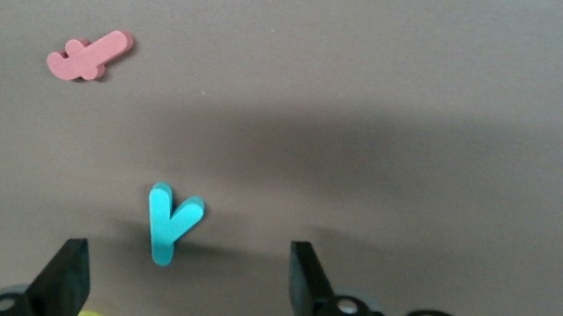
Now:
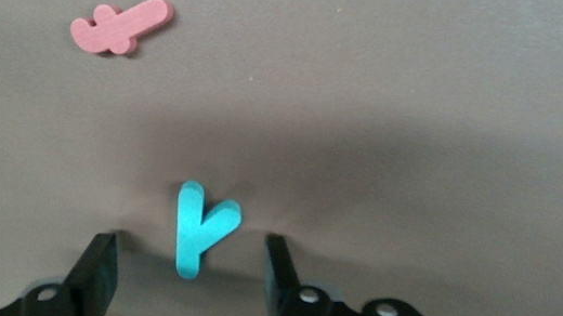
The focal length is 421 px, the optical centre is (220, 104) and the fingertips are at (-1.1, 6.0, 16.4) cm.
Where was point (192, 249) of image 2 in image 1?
[165, 239]
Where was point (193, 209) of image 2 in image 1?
[162, 207]
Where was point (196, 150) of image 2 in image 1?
[162, 156]
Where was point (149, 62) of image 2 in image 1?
[117, 84]
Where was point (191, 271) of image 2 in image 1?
[165, 258]
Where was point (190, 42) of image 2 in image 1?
[149, 65]
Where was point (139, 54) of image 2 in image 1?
[107, 78]
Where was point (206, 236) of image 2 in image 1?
[176, 228]
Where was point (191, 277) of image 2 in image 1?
[166, 263]
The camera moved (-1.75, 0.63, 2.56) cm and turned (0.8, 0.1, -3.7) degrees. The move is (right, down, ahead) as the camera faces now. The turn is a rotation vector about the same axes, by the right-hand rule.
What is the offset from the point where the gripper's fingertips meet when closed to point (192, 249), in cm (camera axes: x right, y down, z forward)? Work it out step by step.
Same point in image 1: (165, 239)
Lens distortion: small
With the camera's turn undone = (165, 239) rotated by (-0.8, -0.1, 3.7) degrees = (155, 242)
Disparity in x = 155 − 192 = -37 px
Pixels from centre = 155 − 220 = -65 px
Depth = (focal length × move right − pixels from centre × move ahead) / disparity = (421 × (-1.75) − (-65) × 2.56) / (-37) = (-736.75 − (-166.4)) / (-37) = -570.35 / (-37) = 15.4 cm
Right of the camera = (x − centre x) × depth / focal length = (192 − 220) × 15.4 / 421 = -1.0 cm
Down from the camera = (y − centre y) × depth / focal length = (249 − 104) × 15.4 / 421 = 5.3 cm
Offset = (right, down, depth) − fingertips = (-1.0, 5.3, 15.4) − (-1.1, 6.0, 16.4) = (0.1, -0.7, -1.0) cm
Is that point where the fingertips would close? yes
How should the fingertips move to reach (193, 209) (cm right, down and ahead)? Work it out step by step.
Same point in image 1: (162, 207)
Lens distortion: small
With the camera's turn undone = (162, 207) rotated by (-0.8, -0.1, 3.7) degrees = (154, 209)
Disparity in x = 154 − 193 = -39 px
Pixels from centre = 154 − 220 = -66 px
Depth = (focal length × move right − pixels from centre × move ahead) / disparity = (421 × (-1.75) − (-66) × 2.56) / (-39) = (-736.75 − (-168.96)) / (-39) = -567.79 / (-39) = 14.6 cm
Right of the camera = (x − centre x) × depth / focal length = (193 − 220) × 14.6 / 421 = -0.9 cm
Down from the camera = (y − centre y) × depth / focal length = (209 − 104) × 14.6 / 421 = 3.6 cm
Offset = (right, down, depth) − fingertips = (-0.9, 3.6, 14.6) − (-1.1, 6.0, 16.4) = (0.2, -2.4, -1.8) cm
Is that point where the fingertips would close? no
